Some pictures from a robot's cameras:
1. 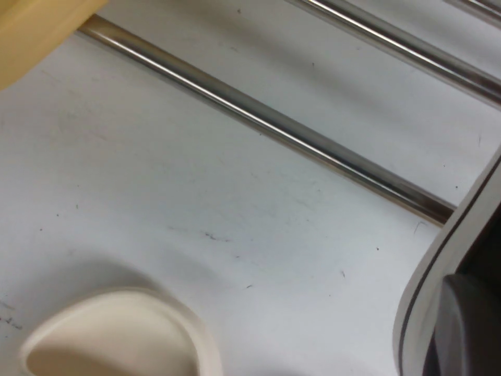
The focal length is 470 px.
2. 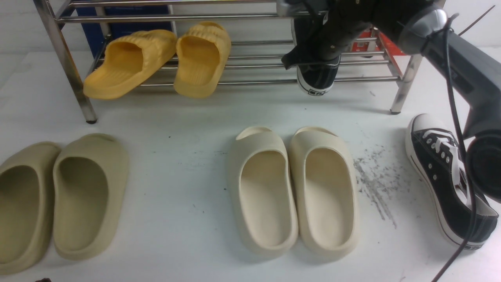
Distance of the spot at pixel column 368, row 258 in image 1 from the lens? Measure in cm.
roughly 25 cm

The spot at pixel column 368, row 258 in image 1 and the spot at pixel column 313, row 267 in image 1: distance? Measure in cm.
roughly 3 cm

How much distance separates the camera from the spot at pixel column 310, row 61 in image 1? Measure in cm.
roughly 27 cm

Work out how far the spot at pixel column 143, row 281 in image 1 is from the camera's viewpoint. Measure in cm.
roughly 25 cm

